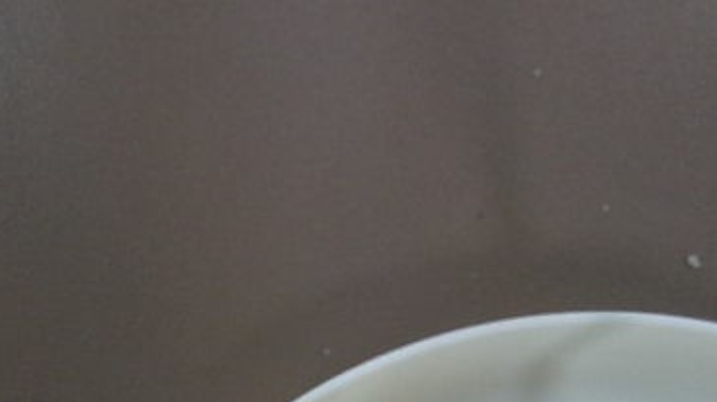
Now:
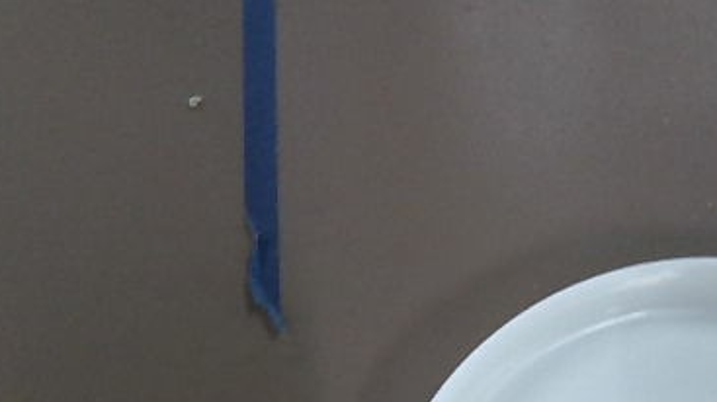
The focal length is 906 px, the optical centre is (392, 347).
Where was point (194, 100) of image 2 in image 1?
out of view
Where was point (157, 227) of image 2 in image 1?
out of view
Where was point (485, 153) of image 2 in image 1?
[246, 139]
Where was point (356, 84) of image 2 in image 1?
[39, 36]
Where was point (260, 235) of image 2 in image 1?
out of view
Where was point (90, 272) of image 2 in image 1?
out of view
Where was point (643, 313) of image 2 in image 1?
[494, 393]
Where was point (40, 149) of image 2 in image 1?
out of view
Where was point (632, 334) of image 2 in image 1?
out of view
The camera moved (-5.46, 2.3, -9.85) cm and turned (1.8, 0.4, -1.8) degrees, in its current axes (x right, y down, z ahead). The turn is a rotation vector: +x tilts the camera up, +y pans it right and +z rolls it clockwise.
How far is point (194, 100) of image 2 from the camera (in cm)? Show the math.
In image 1: out of view, so can't triangulate
Depth: about 26.7 cm
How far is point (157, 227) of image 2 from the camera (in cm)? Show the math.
In image 1: out of view, so can't triangulate
Depth: about 26.5 cm
